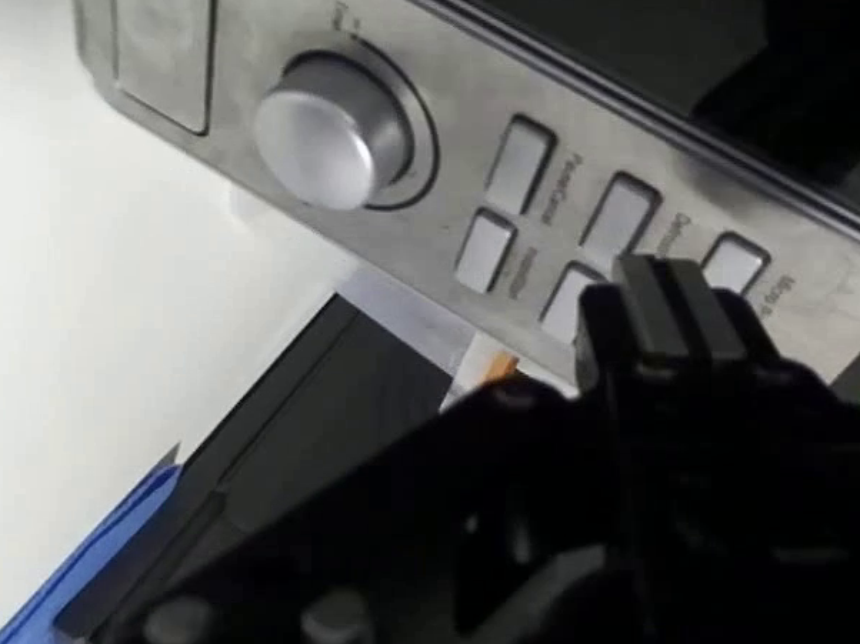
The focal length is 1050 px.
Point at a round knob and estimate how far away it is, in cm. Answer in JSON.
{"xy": [333, 133], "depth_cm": 20.2}
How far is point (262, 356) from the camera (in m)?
0.622
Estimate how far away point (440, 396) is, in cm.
66.6
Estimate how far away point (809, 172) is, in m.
0.169
